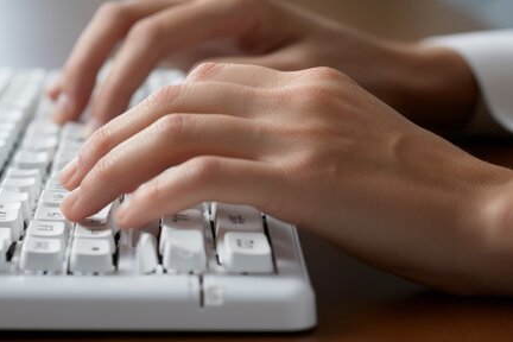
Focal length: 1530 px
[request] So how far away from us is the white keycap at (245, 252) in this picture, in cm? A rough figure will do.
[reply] approximately 42 centimeters
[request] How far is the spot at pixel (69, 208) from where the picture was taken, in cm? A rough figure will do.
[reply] approximately 44 centimeters
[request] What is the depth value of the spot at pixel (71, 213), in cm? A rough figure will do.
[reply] approximately 44 centimeters
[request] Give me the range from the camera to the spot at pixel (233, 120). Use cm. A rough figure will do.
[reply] approximately 44 centimeters
